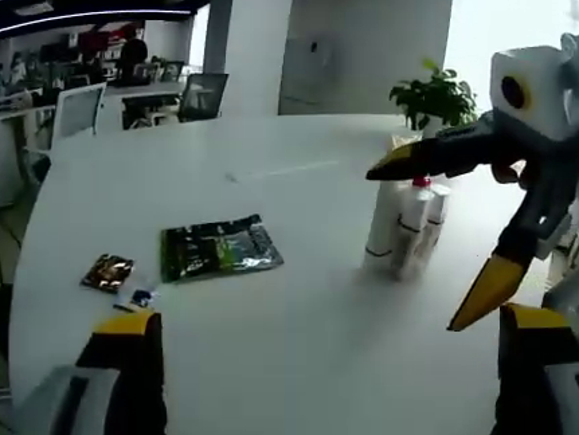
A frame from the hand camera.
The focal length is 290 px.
(1) Can you tell me which is farther away, the spot at (206, 105) or the spot at (375, 277)?
Solution: the spot at (206, 105)
(2) Quick one: depth of the spot at (320, 32) (m)?
Solution: about 3.04 m
(3) Camera distance of the spot at (192, 85) (m)?
Solution: about 2.10 m
(4) Straight-line distance, the spot at (297, 240) to the spot at (375, 277) (m)?
Solution: about 0.12 m
(5) Tell me which of the spot at (319, 93) and the spot at (167, 250) sits nearer to the lens.
Solution: the spot at (167, 250)
(6) Tell me how far into the scene the spot at (297, 240) sits, measured from the camera. Report lengths in m.
Solution: about 0.41 m
(7) Work out how far the spot at (319, 93) is from the spot at (167, 250). Report lengths in m.
Solution: about 3.39 m
